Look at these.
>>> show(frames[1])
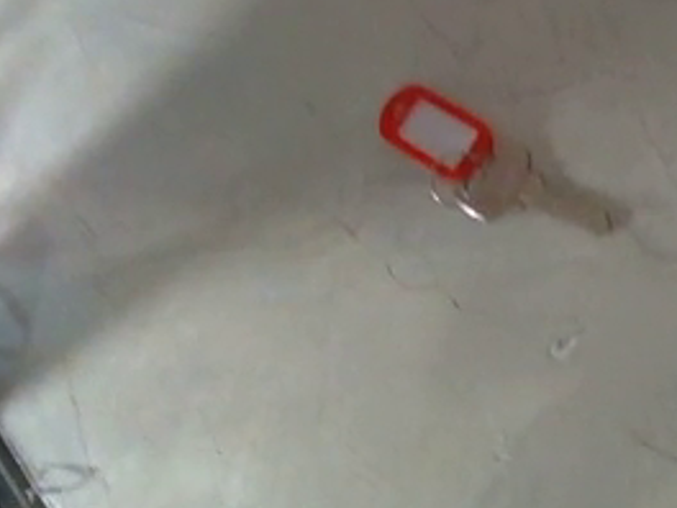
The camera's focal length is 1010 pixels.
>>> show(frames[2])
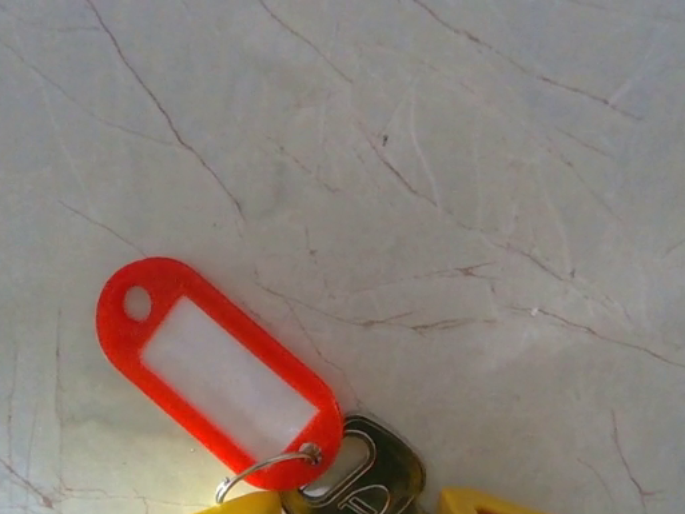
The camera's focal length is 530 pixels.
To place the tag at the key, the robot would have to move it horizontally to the right in the image.
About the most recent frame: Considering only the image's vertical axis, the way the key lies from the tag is down.
